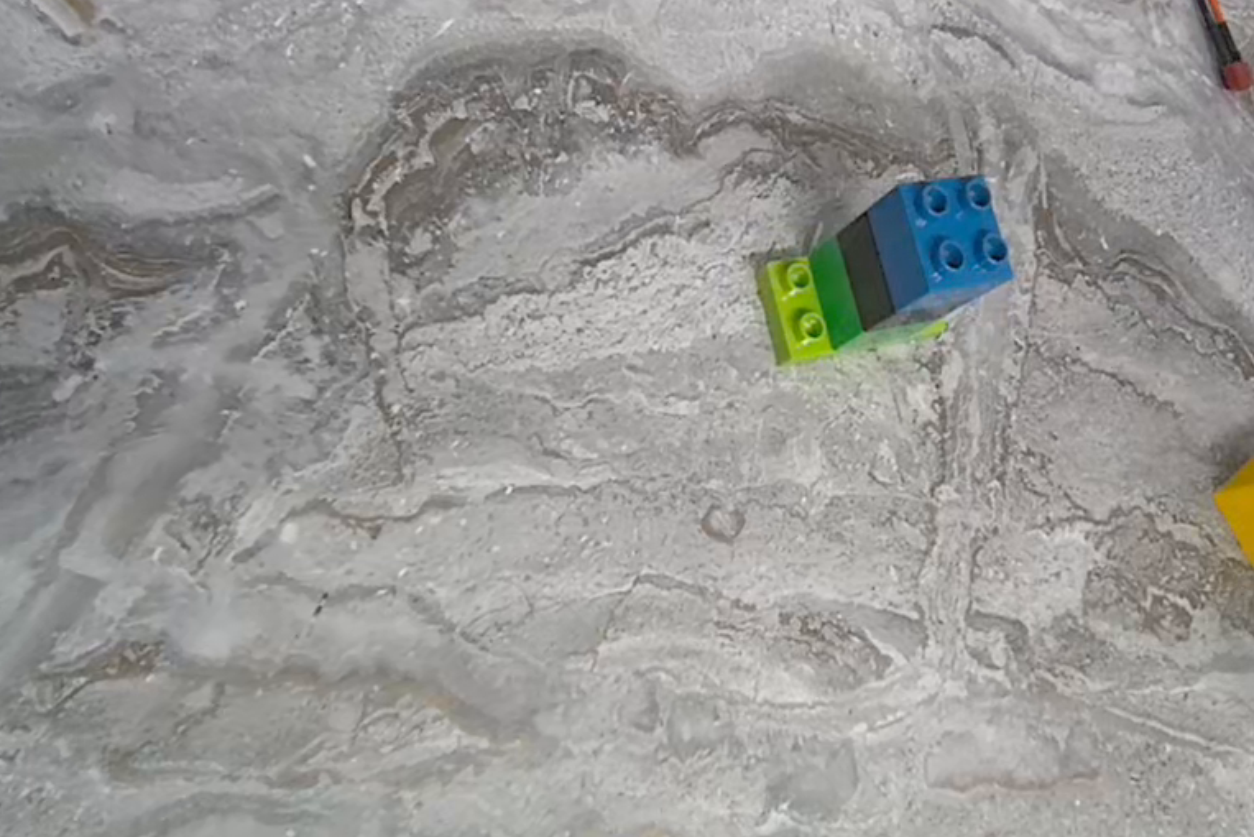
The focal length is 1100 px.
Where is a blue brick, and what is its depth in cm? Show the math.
Location: (940, 244)
Opposite edges: (881, 261), (999, 227)
Size in the image = √((999 - 881)² + (261 - 227)²) = 123 px
Physical size ≈ 3.7 cm
Distance = focal length · physical size / size in the image = 1100 · 3.7 / 123 = 33.1 cm
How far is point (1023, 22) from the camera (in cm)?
45.1
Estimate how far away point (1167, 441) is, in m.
0.425
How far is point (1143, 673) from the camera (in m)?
0.392
